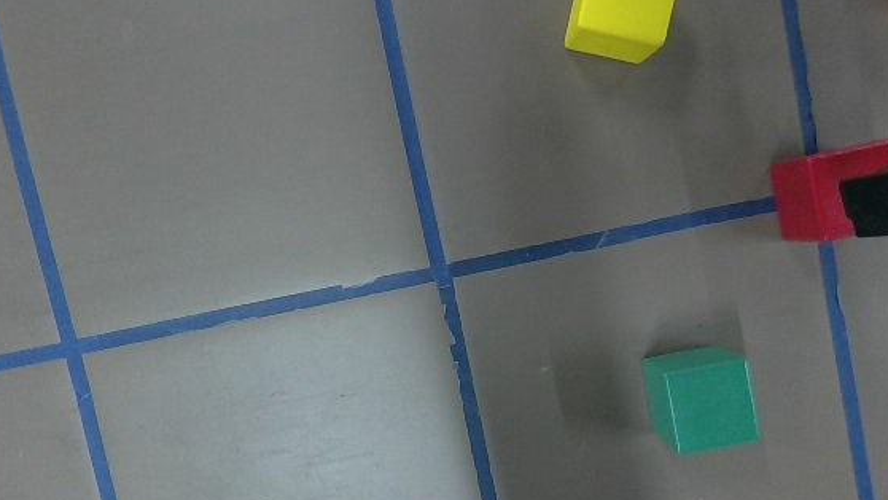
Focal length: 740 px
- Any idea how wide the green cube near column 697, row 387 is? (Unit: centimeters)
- I'd estimate 6.1 cm.
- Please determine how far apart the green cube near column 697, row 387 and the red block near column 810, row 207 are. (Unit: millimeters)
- Approximately 122 mm.
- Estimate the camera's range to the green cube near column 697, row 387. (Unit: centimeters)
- 42.3 cm, roughly.
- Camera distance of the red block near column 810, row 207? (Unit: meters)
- I'd say 0.423 m.
